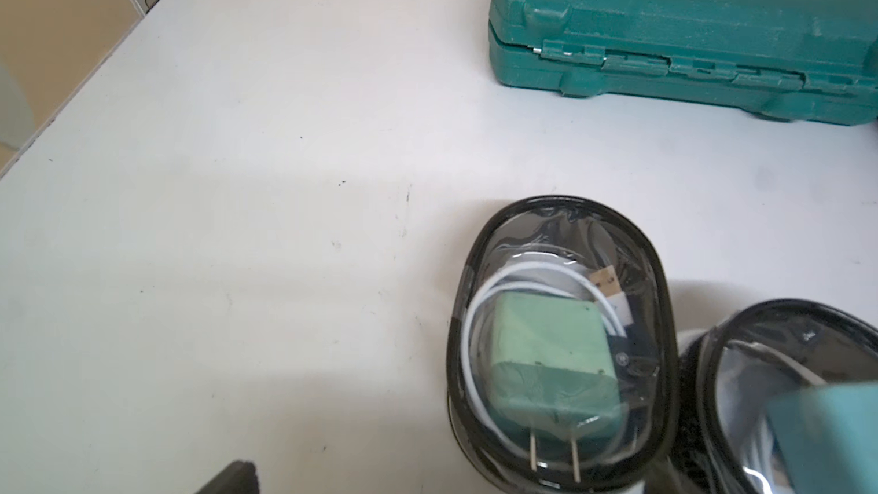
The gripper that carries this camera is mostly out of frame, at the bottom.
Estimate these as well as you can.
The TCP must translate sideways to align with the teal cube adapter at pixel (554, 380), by 0.033 m to the right.
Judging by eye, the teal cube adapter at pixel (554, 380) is 0.122 m from the camera.
